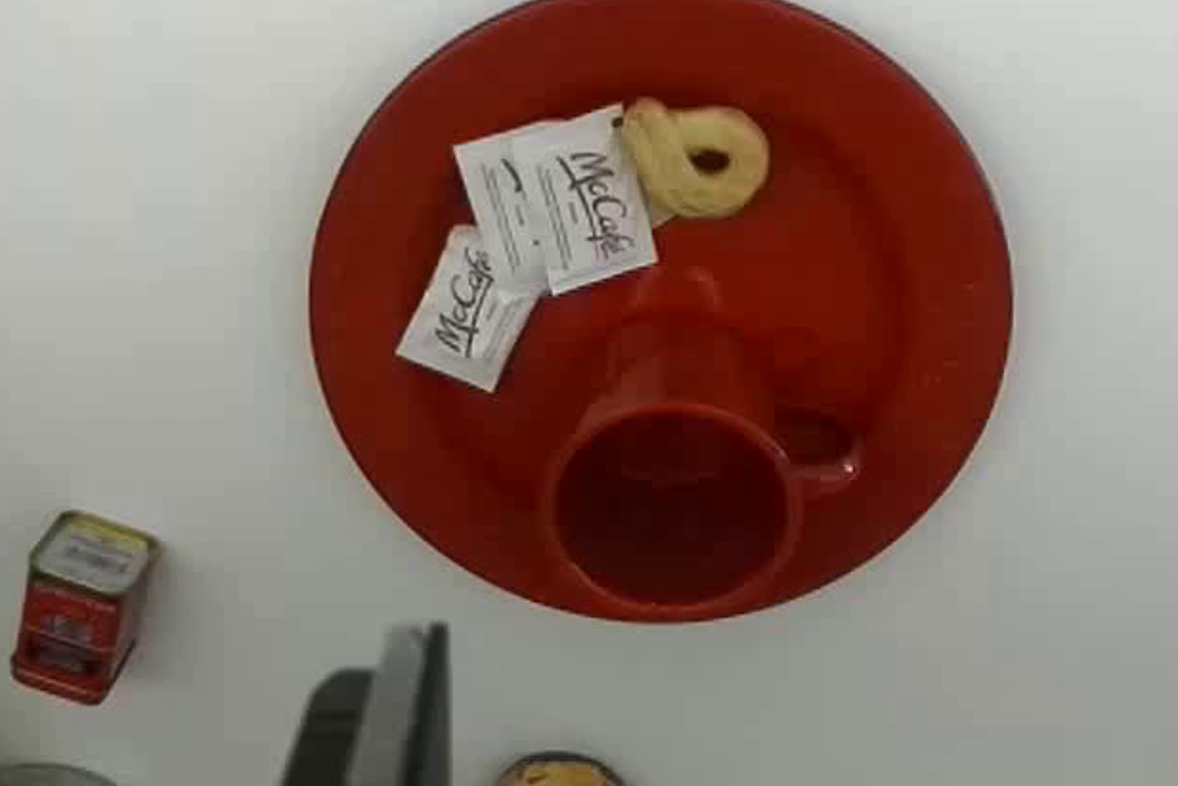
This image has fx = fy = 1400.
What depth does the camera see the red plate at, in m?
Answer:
0.486m.
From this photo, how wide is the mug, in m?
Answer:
0.087m.
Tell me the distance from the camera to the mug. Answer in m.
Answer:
0.519m.
